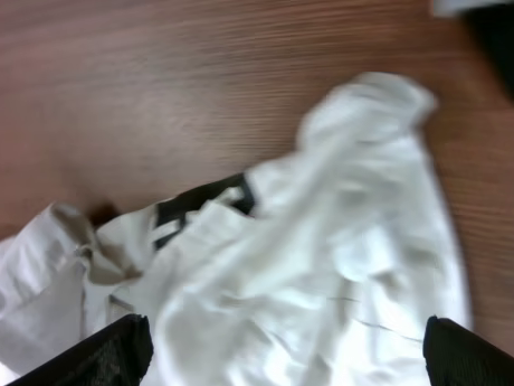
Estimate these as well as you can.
the white garment at pixel (302, 292) depth along approach from the jaw tips (cm)	8.1
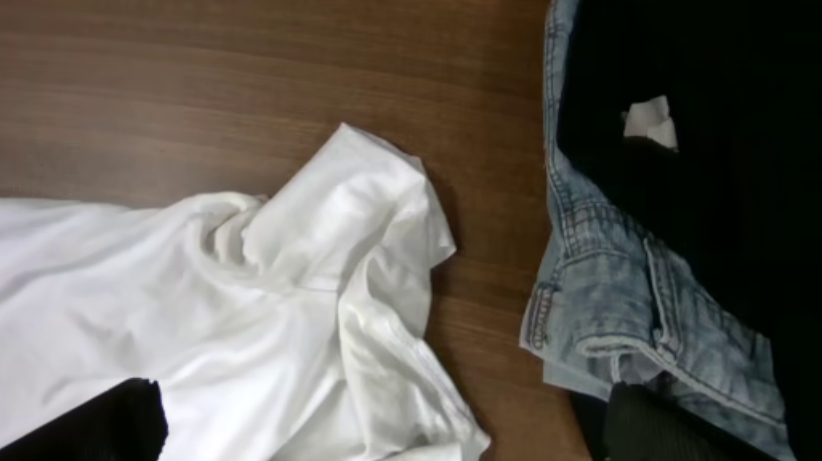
the black garment at pixel (744, 90) depth along approach from the jaw tips (cm)	14.6
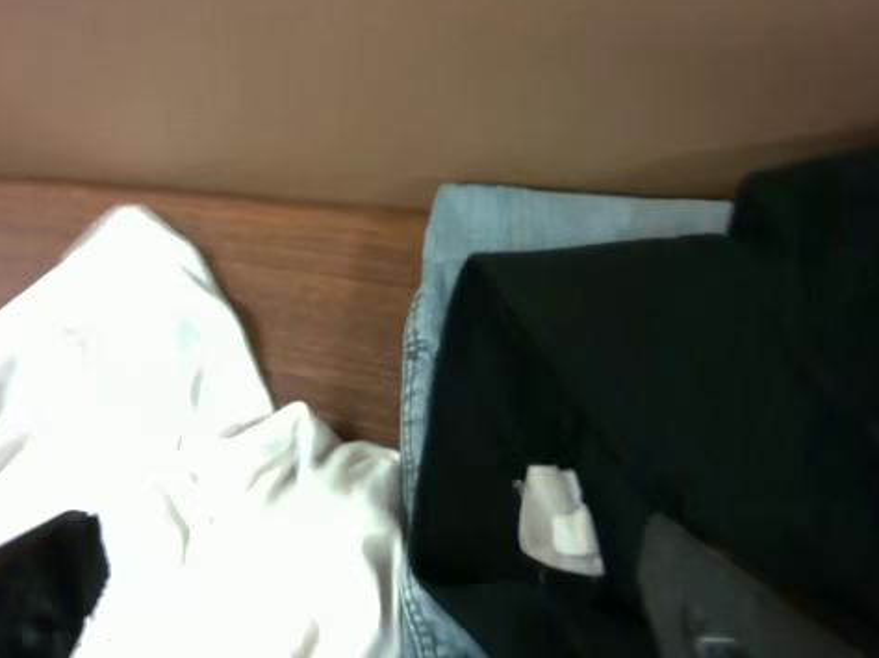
the black garment at pixel (713, 362) depth along approach from the jaw tips (cm)	7.7
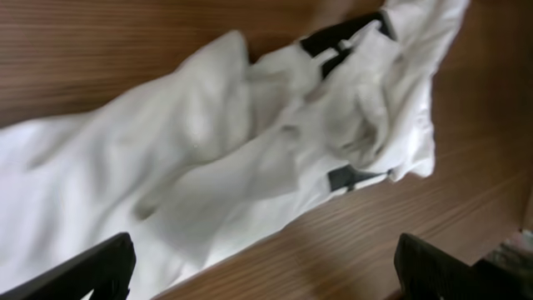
the white garment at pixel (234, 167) depth along approach from the jaw tips (cm)	11.5
